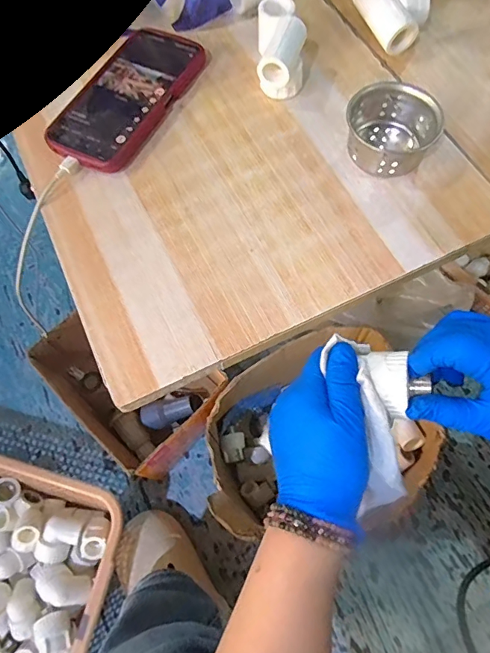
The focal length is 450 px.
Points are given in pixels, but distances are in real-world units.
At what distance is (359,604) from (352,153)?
631 millimetres

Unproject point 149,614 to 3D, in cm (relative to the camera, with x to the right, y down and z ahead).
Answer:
(-9.4, 28.1, 43.7)

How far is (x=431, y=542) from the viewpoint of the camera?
2.230ft

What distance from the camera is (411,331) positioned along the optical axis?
675 mm

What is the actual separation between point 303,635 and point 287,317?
195 mm

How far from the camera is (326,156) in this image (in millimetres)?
390

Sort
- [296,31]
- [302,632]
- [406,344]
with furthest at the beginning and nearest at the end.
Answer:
[406,344] > [296,31] > [302,632]

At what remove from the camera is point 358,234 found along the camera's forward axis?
36.0 centimetres

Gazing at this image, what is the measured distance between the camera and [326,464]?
0.898ft

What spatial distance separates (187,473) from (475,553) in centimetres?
46.1

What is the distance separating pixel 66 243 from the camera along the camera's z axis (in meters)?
0.366

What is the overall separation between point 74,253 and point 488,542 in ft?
2.359

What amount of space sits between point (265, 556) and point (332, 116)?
1.189 ft

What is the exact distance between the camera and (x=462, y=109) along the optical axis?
1.349 feet

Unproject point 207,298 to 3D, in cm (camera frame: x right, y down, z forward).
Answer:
(-2.9, -2.1, 34.1)

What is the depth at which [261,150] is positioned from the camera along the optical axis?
0.397 meters

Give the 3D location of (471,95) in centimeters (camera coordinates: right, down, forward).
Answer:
(21.1, -21.5, 41.7)

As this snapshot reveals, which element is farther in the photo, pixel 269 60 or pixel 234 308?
pixel 269 60

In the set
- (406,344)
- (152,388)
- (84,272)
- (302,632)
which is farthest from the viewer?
(406,344)

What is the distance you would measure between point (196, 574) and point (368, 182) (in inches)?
22.97

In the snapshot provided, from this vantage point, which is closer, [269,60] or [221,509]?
[269,60]

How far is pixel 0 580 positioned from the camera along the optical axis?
66.0 cm

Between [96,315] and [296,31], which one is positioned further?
[296,31]
